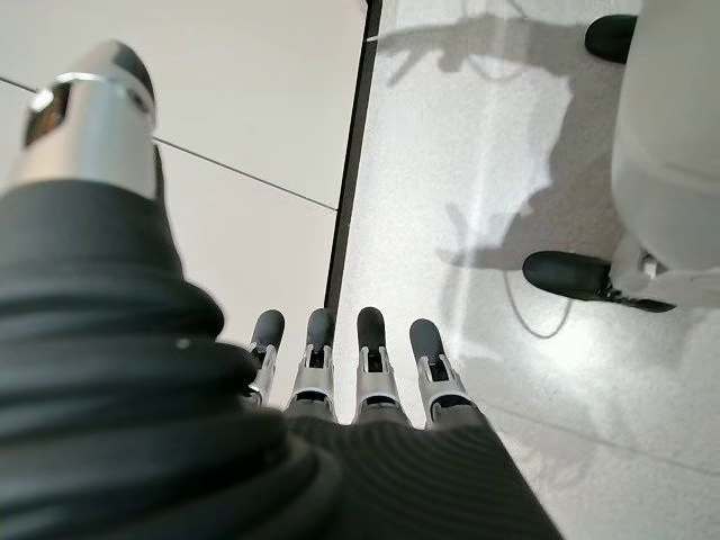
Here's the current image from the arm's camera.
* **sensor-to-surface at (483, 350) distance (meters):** 0.55
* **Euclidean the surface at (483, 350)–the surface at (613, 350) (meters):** 0.16
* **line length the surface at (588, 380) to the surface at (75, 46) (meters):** 0.69
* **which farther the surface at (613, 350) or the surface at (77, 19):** surface at (613, 350)
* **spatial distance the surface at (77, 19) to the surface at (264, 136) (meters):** 0.21
